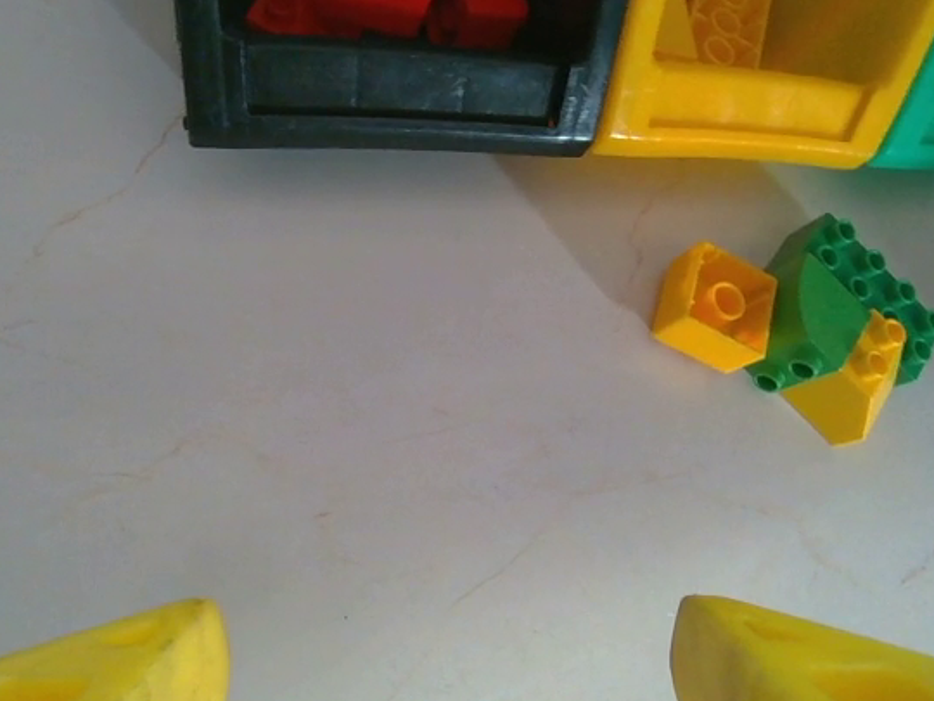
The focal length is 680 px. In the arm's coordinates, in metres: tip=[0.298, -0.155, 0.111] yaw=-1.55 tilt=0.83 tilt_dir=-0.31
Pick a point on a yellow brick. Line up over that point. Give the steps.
Yellow brick: at (843, 402)
Going straight down, the gripper lands at: (330, 623)
Offset right in the picture ≈ 0.168 m
Offset up in the picture ≈ 0.069 m
Picture right, in the arm's axes = (cos(yaw), sin(yaw)) = (cos(-1.55), sin(-1.55)) = (0.021, -1.000)
Picture up, in the arm's axes = (-sin(yaw), cos(yaw)) = (1.000, 0.021)
Move = offset right × picture right + offset up × picture up = 0.168 × (0.021, -1.000) + 0.069 × (1.000, 0.021) = (0.073, -0.167) m
New position = tip + move = (0.298, -0.155) + (0.073, -0.167) = (0.371, -0.322) m
Distance to move = √(0.073² + (-0.167)²) = 0.182 m
Lined up already (within 0.02 m)? 0.182 ≥ 0.02, so no
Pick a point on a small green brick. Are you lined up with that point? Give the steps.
Small green brick: at (820, 321)
Going straight down, the gripper lands at: (330, 623)
Offset right in the picture ≈ 0.151 m
Offset up in the picture ≈ 0.091 m
Picture right, in the arm's axes = (cos(yaw), sin(yaw)) = (cos(-1.55), sin(-1.55)) = (0.021, -1.000)
Picture up, in the arm's axes = (-sin(yaw), cos(yaw)) = (1.000, 0.021)
Move = offset right × picture right + offset up × picture up = 0.151 × (0.021, -1.000) + 0.091 × (1.000, 0.021) = (0.094, -0.149) m
New position = tip + move = (0.298, -0.155) + (0.094, -0.149) = (0.392, -0.304) m
Distance to move = √(0.094² + (-0.149)²) = 0.176 m
Lined up (within 0.02 m)? 0.176 ≥ 0.02, so no
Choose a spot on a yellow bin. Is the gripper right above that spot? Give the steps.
Yellow bin: at (850, 30)
Going straight down, the gripper lands at: (330, 623)
Offset right in the picture ≈ 0.173 m
Offset up in the picture ≈ 0.201 m
Picture right, in the arm's axes = (cos(yaw), sin(yaw)) = (cos(-1.55), sin(-1.55)) = (0.021, -1.000)
Picture up, in the arm's axes = (-sin(yaw), cos(yaw)) = (1.000, 0.021)
Move = offset right × picture right + offset up × picture up = 0.173 × (0.021, -1.000) + 0.201 × (1.000, 0.021) = (0.205, -0.169) m
New position = tip + move = (0.298, -0.155) + (0.205, -0.169) = (0.503, -0.324) m
Distance to move = √(0.205² + (-0.169)²) = 0.266 m
Lined up (within 0.02 m)? 0.266 ≥ 0.02, so no
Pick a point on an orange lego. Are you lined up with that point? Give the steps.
Orange lego: at (716, 302)
Going straight down, the gripper lands at: (330, 623)
Offset right in the picture ≈ 0.124 m
Offset up in the picture ≈ 0.101 m
Picture right, in the arm's axes = (cos(yaw), sin(yaw)) = (cos(-1.55), sin(-1.55)) = (0.021, -1.000)
Picture up, in the arm's axes = (-sin(yaw), cos(yaw)) = (1.000, 0.021)
Move = offset right × picture right + offset up × picture up = 0.124 × (0.021, -1.000) + 0.101 × (1.000, 0.021) = (0.104, -0.122) m
New position = tip + move = (0.298, -0.155) + (0.104, -0.122) = (0.402, -0.277) m
Distance to move = √(0.104² + (-0.122)²) = 0.160 m
Lined up (within 0.02 m)? 0.160 ≥ 0.02, so no
